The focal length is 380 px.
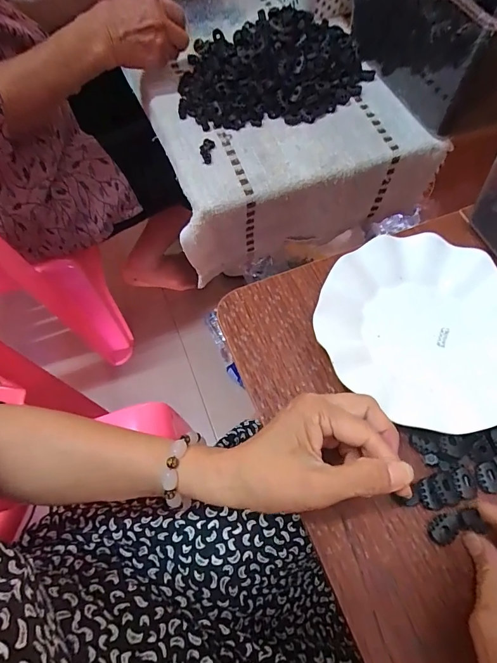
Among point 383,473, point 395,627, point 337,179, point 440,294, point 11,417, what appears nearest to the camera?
point 383,473

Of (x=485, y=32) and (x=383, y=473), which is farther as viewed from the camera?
(x=485, y=32)

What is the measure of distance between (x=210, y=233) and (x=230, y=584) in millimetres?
385

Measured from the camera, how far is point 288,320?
36.0 centimetres

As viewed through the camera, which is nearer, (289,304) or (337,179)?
(289,304)

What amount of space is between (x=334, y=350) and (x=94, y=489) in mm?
223

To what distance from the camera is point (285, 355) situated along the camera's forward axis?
1.132 feet

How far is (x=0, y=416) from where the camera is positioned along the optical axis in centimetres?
31.3

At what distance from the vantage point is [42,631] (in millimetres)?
219

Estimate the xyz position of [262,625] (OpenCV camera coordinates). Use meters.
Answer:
(0.015, 0.304, 0.396)

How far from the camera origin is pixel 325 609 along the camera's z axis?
44.6cm

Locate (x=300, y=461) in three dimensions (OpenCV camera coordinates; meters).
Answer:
(0.032, 0.081, 0.239)

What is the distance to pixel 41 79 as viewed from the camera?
46.1 centimetres

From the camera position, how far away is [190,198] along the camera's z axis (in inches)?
18.14

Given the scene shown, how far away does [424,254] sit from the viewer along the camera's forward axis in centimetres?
36.5

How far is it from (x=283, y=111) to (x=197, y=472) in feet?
1.531

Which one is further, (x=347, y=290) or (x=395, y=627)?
(x=347, y=290)

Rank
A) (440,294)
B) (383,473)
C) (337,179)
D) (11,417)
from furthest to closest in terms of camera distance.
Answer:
(337,179)
(440,294)
(11,417)
(383,473)

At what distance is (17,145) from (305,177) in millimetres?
390

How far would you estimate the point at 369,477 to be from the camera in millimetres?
230

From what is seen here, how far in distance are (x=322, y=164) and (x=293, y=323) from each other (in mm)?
232

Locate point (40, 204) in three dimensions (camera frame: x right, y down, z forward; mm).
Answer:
(-288, -177, 531)

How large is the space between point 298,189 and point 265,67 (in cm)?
17.3
